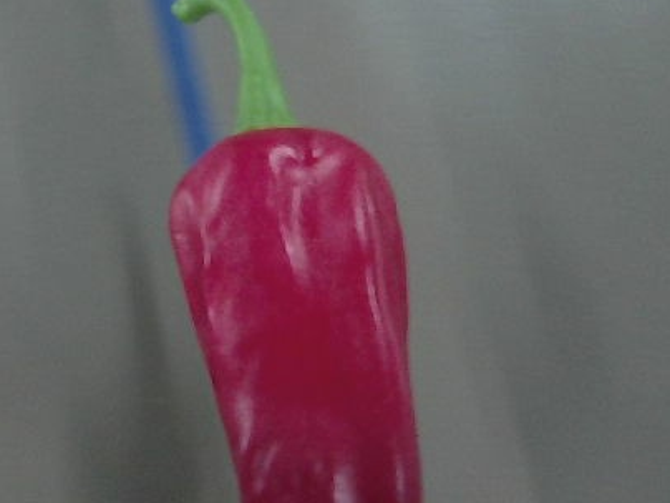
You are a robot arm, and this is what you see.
Prompt: How much distance separates the camera from pixel [228, 480]?
a. 15.0 cm b. 35.6 cm c. 23.1 cm
Response: c.

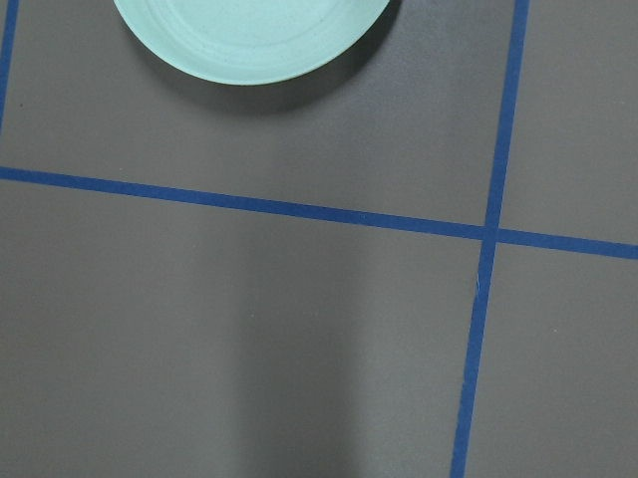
Prompt: How much distance separates the camera from pixel [470, 378]?
a. 34.2 cm b. 13.8 cm c. 21.7 cm
Response: a.

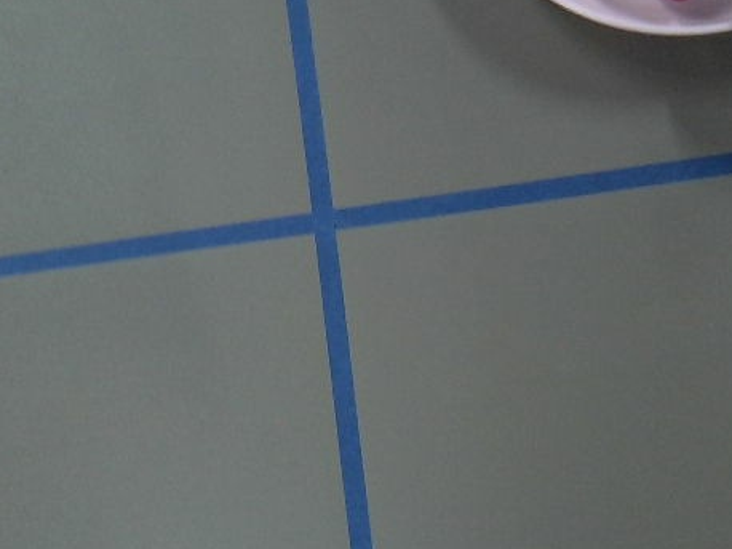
Prompt: How much distance separates the camera from pixel [381, 416]?
a. 33.6 cm b. 69.6 cm
Response: a.

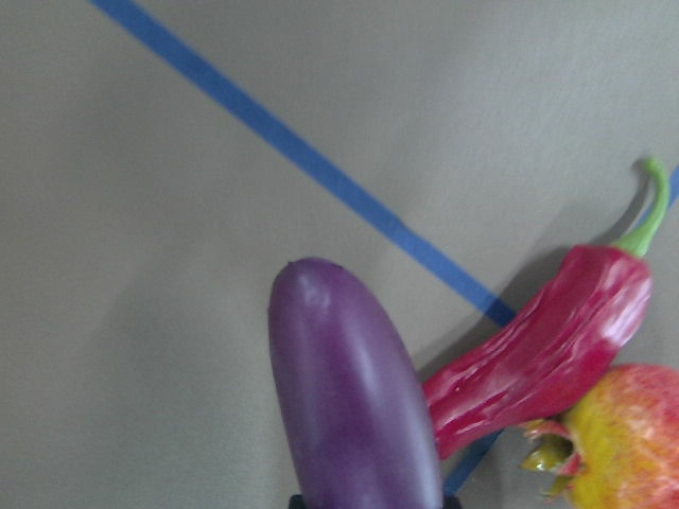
Prompt: How much distance separates the camera from pixel [540, 198]?
a. 10.9 cm b. 23.1 cm
Response: b.

